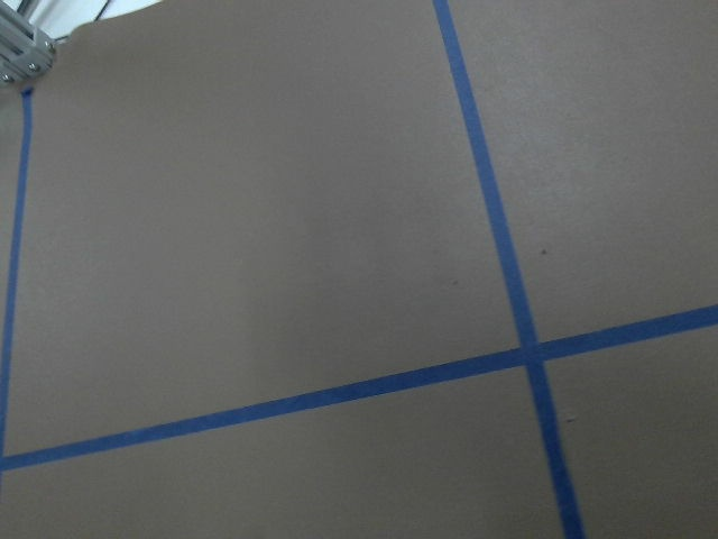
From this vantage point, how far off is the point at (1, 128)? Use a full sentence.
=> The point at (1, 128) sits 51.2 cm from the camera.
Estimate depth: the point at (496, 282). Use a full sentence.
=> The point at (496, 282) is at a depth of 31.7 cm.
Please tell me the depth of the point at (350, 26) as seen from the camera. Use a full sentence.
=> The z-distance from the camera to the point at (350, 26) is 41.1 cm.
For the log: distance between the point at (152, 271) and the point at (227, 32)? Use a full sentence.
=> Measured point to point, the point at (152, 271) and the point at (227, 32) are 22.0 cm apart.
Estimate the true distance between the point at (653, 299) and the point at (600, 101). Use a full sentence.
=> The 3D distance between the point at (653, 299) and the point at (600, 101) comes to 13.1 cm.
